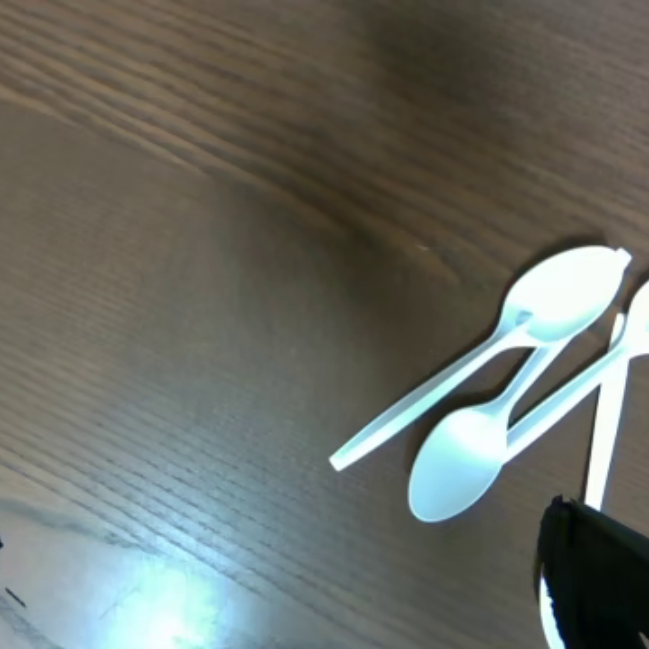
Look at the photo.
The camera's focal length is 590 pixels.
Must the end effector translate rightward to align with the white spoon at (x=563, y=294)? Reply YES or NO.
YES
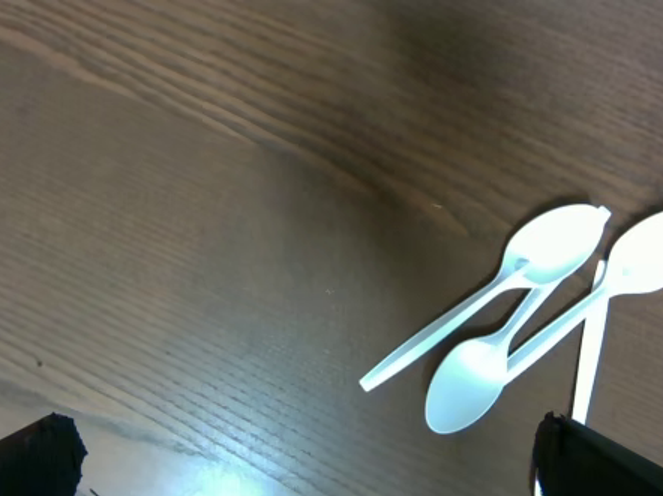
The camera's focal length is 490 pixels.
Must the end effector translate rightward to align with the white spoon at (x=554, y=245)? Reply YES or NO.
YES
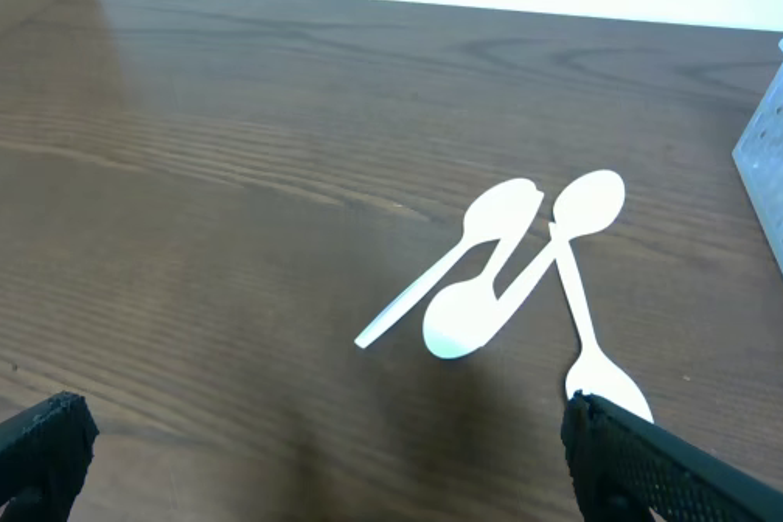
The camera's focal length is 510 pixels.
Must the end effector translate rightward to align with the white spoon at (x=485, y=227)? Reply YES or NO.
YES
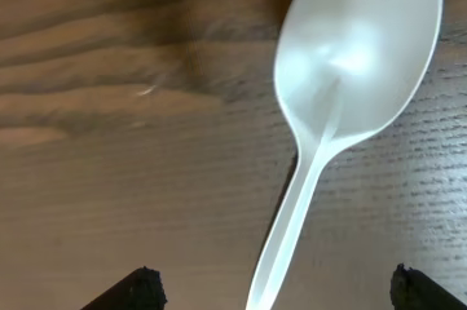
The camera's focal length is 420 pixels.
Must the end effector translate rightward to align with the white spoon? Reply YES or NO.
YES
